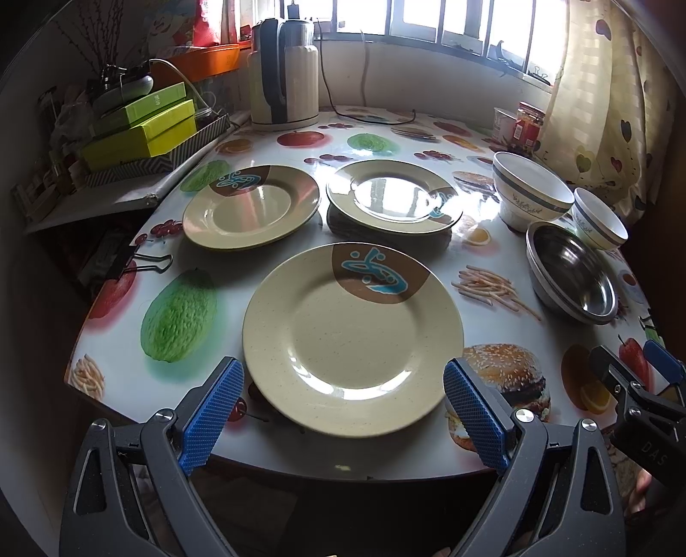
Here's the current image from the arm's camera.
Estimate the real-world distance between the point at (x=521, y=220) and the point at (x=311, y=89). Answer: Around 44 cm
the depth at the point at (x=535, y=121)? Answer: Around 36 cm
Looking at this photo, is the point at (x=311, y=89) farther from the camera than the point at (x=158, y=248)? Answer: Yes
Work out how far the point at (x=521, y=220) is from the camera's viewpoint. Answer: Around 25 cm
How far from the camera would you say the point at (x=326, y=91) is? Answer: Around 57 cm
